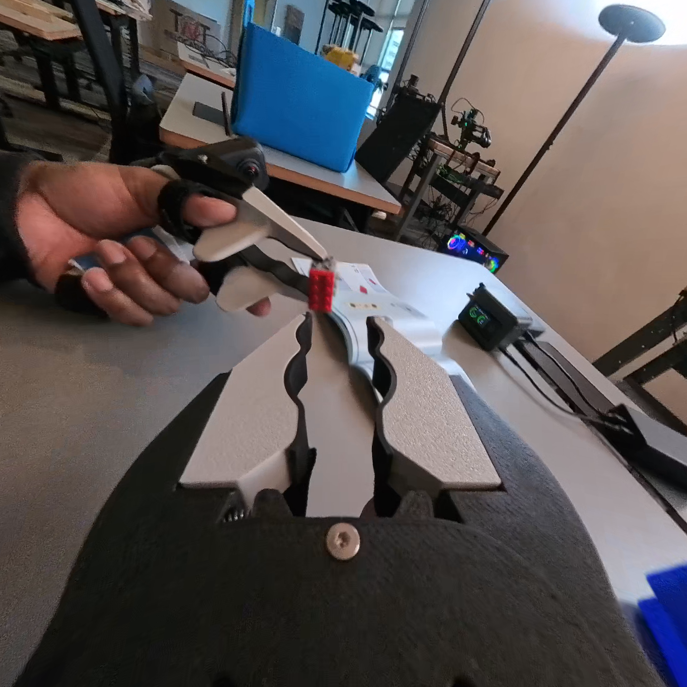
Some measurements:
Of the spot at pixel <509, 368> and the spot at pixel <340, 322>, which has the smaller depth?
Answer: The spot at pixel <340, 322>.
is the camera less than 13 centimetres away from the spot at pixel <197, 358>
Yes or no?
Answer: No.
Find the real distance, not the image one, between the spot at pixel <340, 322> and the spot at pixel <396, 181>. No need to be exact. Spell it out.
Answer: Four hundred thirty-two centimetres.
How far into the scene is the spot at pixel <396, 181>, counting from the camera? No need to be exact. Spell it out.
Answer: Three hundred ninety-four centimetres.
